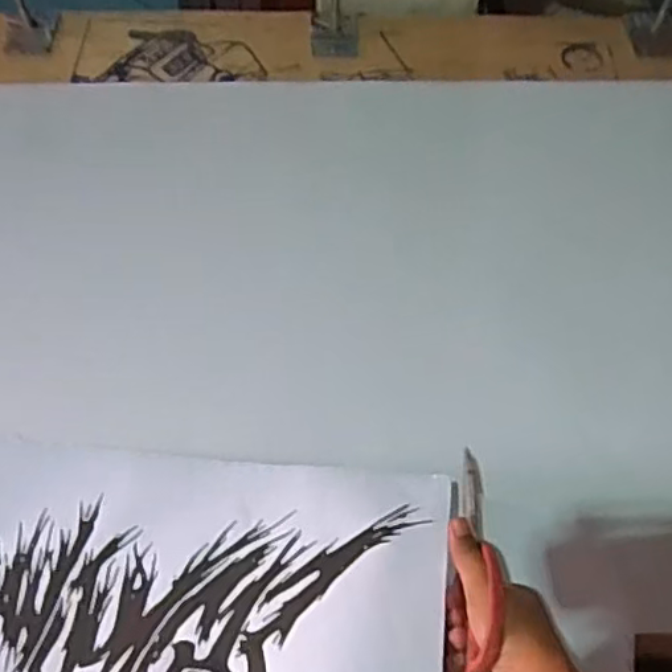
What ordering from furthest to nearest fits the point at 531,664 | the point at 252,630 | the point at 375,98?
the point at 375,98 > the point at 252,630 > the point at 531,664

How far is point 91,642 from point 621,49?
2.956ft

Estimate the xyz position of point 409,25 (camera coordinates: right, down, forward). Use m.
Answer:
(0.093, -0.393, 0.977)

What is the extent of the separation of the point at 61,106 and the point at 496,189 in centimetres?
51.1

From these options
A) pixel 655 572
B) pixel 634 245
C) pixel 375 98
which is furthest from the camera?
pixel 375 98

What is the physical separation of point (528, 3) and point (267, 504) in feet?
3.99

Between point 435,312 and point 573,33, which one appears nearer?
point 435,312

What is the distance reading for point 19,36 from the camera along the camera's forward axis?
3.091ft

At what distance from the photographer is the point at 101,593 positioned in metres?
0.59

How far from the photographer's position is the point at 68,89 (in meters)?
0.89

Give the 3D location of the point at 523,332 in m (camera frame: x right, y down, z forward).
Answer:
(0.208, -0.004, 0.865)

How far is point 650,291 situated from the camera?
2.695 feet

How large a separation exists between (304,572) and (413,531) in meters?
0.09

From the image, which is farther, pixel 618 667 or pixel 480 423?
pixel 480 423

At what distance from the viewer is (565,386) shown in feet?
2.75

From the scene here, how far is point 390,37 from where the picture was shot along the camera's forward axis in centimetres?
96.8

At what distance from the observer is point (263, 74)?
3.043 feet

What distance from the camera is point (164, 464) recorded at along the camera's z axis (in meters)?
0.66

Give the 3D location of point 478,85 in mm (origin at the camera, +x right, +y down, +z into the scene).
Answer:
(173, -306, 944)

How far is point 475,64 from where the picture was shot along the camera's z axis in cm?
95.8

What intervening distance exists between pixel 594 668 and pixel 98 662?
365 mm

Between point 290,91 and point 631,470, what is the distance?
1.870 feet

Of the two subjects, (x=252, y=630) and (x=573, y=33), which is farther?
(x=573, y=33)
